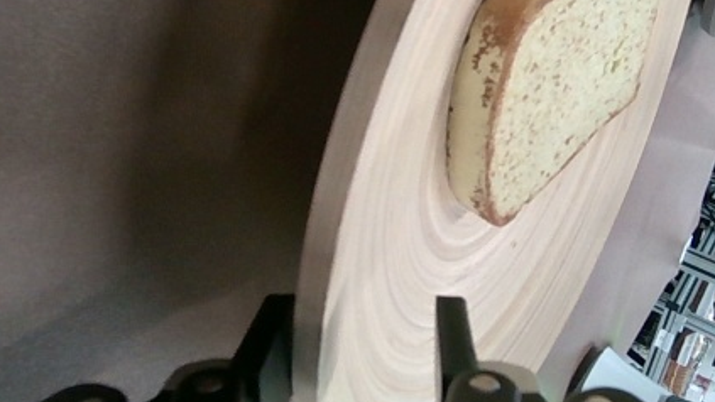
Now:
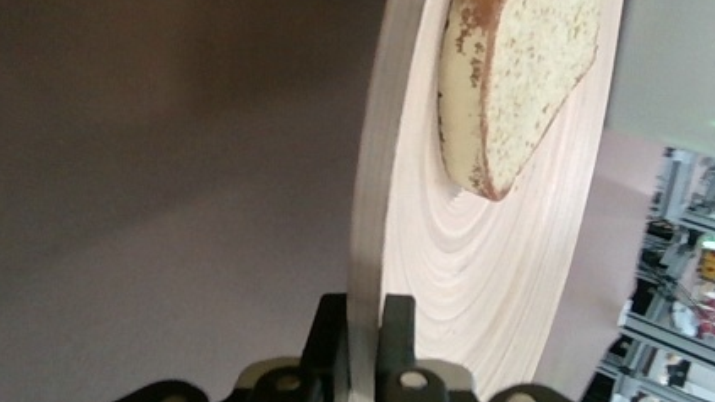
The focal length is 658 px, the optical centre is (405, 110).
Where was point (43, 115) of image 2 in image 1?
out of view
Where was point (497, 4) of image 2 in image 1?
moved
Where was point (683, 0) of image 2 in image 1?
out of view
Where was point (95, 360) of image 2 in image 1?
out of view
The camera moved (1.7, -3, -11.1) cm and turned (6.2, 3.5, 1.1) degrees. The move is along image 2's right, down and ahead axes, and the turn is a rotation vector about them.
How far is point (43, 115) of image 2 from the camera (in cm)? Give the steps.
Match in image 1: out of view, so can't triangulate
Depth by eye ≈ 18.3 cm
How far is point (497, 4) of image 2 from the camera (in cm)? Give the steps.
Match in image 1: it moved, so can't triangulate
Depth by eye ≈ 16.9 cm
